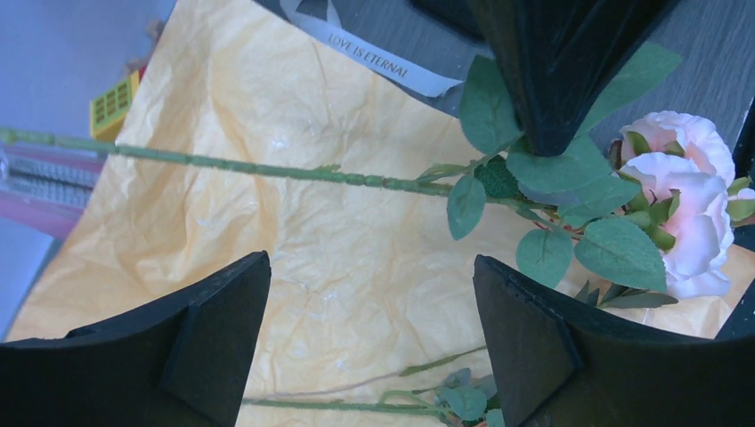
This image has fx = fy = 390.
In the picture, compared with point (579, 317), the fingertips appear higher.
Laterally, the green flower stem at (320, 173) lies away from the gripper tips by 5.0 centimeters left.
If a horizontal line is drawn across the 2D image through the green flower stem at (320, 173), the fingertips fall below it.
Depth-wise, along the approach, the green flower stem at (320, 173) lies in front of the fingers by 18.3 centimeters.
